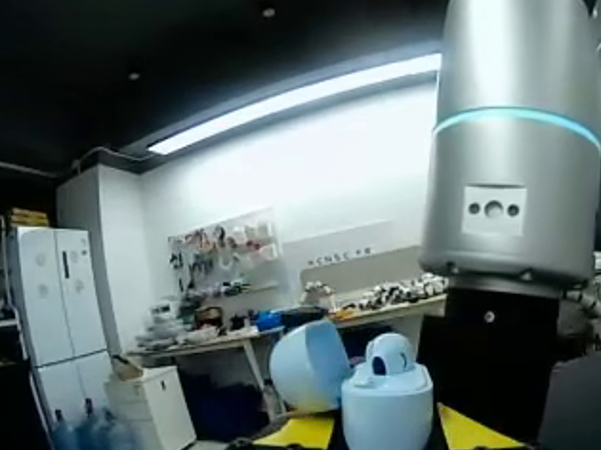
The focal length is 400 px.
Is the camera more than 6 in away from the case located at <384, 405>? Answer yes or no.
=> No
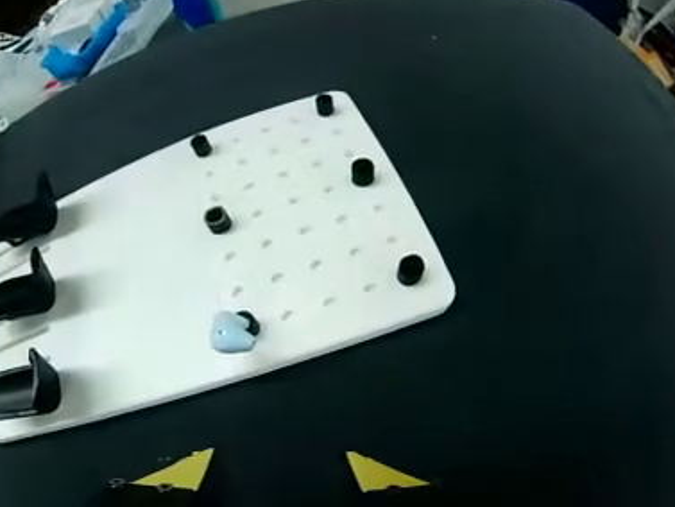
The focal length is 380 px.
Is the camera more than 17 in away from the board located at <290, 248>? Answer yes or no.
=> No
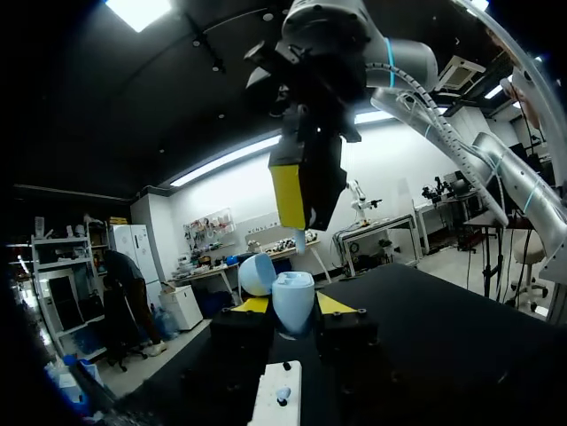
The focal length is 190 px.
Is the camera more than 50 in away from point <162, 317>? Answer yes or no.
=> Yes
